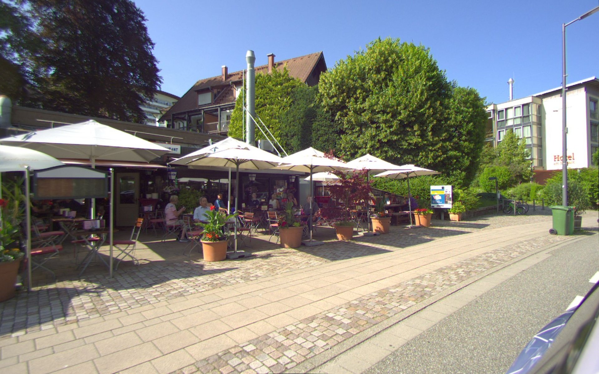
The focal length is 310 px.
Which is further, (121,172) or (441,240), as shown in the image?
(121,172)

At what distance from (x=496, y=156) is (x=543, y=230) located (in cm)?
2840

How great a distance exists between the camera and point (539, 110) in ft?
140

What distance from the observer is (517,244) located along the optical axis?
7.88 metres

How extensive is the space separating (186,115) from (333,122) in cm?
1815

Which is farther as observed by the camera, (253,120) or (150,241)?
(253,120)

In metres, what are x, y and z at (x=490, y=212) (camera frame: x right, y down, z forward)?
(11.43, 1.64, 18.12)

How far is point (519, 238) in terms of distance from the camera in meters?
8.82

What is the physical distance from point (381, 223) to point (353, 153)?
8929 millimetres

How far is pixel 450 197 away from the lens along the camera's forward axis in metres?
14.4

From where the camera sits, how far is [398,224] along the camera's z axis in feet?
41.2

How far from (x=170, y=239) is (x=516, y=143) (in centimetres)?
3862

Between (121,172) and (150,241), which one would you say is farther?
(121,172)

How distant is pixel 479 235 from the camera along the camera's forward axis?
31.5ft

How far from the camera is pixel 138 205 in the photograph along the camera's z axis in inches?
484

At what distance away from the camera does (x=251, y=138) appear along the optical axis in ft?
58.9

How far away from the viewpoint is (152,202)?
11534 mm

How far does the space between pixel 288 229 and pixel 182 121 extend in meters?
30.8

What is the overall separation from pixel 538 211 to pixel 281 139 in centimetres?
1724

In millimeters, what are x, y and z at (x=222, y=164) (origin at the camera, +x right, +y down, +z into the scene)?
(-1815, -465, 7694)

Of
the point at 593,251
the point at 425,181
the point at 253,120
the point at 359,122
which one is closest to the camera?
the point at 593,251

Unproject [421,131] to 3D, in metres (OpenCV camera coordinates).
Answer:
(6.74, -2.70, 16.51)

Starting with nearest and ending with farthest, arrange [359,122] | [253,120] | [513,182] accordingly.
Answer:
[359,122], [253,120], [513,182]
